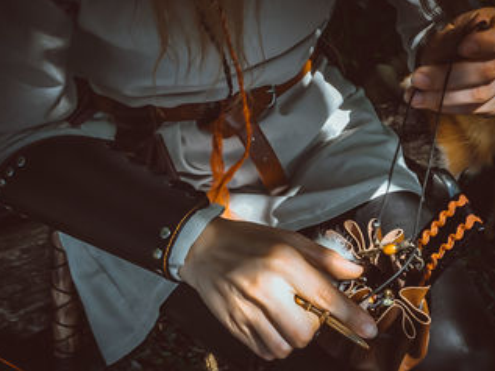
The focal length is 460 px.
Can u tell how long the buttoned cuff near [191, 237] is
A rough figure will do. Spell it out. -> seventy millimetres
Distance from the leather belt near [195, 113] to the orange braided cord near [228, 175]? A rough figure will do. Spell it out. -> seventy-six millimetres
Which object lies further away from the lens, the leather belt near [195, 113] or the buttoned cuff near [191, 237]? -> the leather belt
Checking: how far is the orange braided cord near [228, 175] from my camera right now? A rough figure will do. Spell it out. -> five hundred five millimetres
